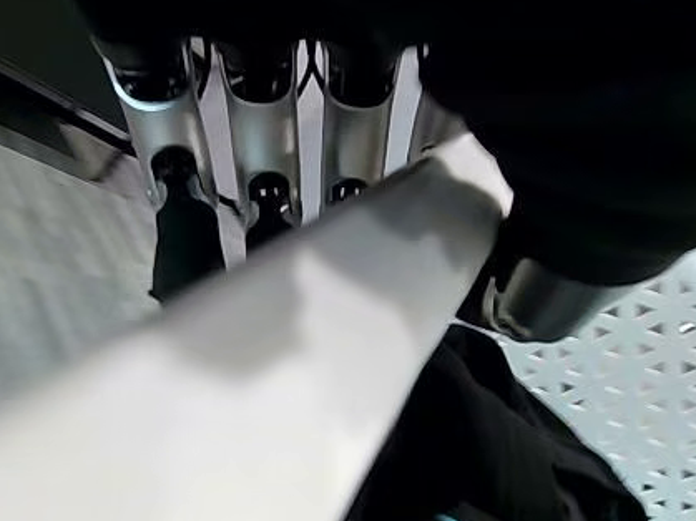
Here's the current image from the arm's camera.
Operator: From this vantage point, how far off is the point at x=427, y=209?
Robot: 9.8 cm
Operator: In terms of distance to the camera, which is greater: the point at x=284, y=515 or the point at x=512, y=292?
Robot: the point at x=512, y=292
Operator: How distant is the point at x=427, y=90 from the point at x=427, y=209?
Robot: 2.7 cm
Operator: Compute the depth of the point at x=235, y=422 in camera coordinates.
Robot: 6.1 cm
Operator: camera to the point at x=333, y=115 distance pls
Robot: 11.4 cm
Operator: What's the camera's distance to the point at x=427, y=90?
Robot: 7.5 cm
